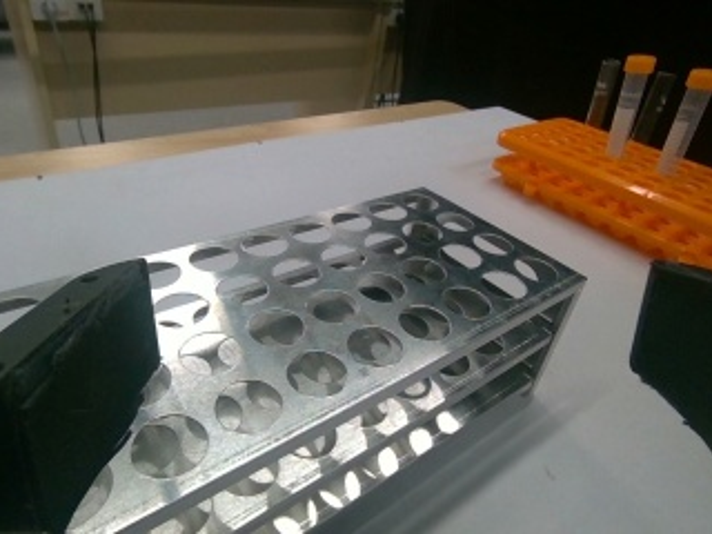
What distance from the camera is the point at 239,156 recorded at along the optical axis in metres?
0.46

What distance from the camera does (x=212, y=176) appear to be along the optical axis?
416mm

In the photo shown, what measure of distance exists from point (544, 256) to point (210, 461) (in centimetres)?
16.9

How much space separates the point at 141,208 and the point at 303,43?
5.092 ft

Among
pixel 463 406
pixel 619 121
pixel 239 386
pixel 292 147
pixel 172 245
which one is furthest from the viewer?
pixel 292 147

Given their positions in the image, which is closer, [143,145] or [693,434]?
[693,434]

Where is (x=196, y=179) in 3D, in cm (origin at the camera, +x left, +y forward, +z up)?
(13.6, 40.9, 7.5)

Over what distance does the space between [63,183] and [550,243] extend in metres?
0.39

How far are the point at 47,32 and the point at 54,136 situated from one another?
29.8 cm

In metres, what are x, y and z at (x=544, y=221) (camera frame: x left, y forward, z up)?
(-0.163, 0.424, 0.040)

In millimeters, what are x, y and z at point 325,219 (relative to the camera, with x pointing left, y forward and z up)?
(14, 226, 22)

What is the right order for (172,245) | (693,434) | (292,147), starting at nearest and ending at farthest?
(693,434)
(172,245)
(292,147)

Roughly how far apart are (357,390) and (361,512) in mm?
73

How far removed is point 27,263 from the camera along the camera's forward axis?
11.29 inches

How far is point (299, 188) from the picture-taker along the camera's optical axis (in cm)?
41.7

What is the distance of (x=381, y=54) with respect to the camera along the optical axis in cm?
185.4

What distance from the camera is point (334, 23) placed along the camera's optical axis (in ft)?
5.68

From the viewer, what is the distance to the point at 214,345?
15.3 cm

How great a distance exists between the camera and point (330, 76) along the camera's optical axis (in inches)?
72.82

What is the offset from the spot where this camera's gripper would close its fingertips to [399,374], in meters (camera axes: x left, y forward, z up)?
(-0.007, 0.042, -0.032)

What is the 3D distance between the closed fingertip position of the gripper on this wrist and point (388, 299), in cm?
7.3

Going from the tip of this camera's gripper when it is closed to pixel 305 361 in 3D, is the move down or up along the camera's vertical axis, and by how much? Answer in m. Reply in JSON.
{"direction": "down", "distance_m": 0.028}

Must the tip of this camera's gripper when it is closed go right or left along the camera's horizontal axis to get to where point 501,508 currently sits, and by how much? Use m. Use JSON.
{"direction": "right", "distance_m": 0.053}

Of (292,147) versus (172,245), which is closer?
(172,245)

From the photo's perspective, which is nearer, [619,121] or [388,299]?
[388,299]

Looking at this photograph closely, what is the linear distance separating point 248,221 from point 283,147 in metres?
0.15

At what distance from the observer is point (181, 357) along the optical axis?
5.80 inches
